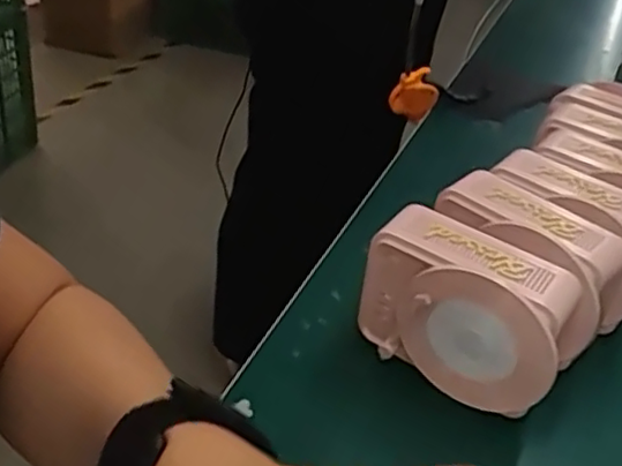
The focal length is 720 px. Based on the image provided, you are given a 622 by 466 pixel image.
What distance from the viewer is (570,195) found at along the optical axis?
0.509 m

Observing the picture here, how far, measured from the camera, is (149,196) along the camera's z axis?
2.195 meters

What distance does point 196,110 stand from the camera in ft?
7.160

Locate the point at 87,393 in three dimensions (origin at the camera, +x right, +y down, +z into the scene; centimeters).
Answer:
(-8.6, 6.2, 27.5)

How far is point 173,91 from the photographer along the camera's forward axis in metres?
2.247

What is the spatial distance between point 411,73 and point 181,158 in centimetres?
144.3

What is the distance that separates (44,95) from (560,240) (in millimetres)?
2131

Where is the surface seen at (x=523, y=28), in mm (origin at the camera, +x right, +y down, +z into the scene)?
(354, -342, 1204)

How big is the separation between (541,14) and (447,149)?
0.514m

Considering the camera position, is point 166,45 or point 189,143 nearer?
point 189,143

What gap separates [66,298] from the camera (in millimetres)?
348

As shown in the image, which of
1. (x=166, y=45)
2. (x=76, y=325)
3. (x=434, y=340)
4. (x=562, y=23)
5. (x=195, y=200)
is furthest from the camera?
(x=166, y=45)

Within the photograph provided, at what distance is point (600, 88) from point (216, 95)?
1.635m

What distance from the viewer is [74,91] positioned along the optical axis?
7.473ft

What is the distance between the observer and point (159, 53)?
2337mm

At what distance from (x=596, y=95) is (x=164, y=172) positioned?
167.6cm

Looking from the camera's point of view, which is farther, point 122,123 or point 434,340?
point 122,123

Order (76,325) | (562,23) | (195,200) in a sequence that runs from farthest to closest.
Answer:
1. (195,200)
2. (562,23)
3. (76,325)

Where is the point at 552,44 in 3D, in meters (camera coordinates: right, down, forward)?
(0.395, -0.309, 1.185)

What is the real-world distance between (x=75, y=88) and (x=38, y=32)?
249 mm

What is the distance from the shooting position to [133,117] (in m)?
2.248

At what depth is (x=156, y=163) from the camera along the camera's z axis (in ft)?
7.175

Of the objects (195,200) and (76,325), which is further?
(195,200)
